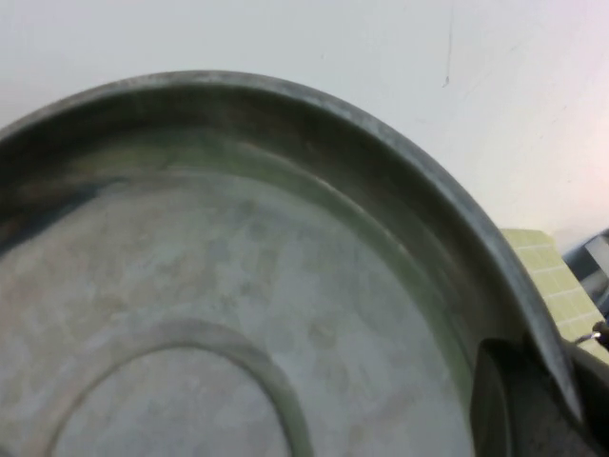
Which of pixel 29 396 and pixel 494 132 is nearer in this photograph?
pixel 29 396

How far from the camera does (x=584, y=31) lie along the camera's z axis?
44.8 centimetres

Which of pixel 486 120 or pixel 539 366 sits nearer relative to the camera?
pixel 539 366

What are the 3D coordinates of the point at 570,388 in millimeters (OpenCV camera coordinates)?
(43, 24, 92)

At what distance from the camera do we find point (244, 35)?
0.331m

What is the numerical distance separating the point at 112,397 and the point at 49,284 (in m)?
0.042

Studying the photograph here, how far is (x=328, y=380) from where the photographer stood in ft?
0.556

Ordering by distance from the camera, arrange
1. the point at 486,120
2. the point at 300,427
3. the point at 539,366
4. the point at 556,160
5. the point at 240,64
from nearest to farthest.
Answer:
the point at 539,366
the point at 300,427
the point at 240,64
the point at 486,120
the point at 556,160

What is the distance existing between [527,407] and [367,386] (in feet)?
0.273

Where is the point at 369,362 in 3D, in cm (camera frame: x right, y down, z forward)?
(2.0, 3.6, 16.6)

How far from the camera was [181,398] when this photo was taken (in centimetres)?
17.9

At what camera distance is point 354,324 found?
0.559 feet

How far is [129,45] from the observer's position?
1.009 feet

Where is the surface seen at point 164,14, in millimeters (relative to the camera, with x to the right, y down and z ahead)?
(-71, -115, 301)

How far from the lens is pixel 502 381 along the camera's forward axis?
95mm

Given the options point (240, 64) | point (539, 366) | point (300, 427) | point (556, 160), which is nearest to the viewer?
point (539, 366)

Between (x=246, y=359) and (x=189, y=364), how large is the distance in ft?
0.061

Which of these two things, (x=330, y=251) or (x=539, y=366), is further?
(x=330, y=251)

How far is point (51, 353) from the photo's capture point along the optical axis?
18.4 centimetres

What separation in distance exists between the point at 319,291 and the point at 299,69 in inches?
8.99

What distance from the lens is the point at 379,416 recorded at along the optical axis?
160 millimetres

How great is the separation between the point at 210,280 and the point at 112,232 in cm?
3.7
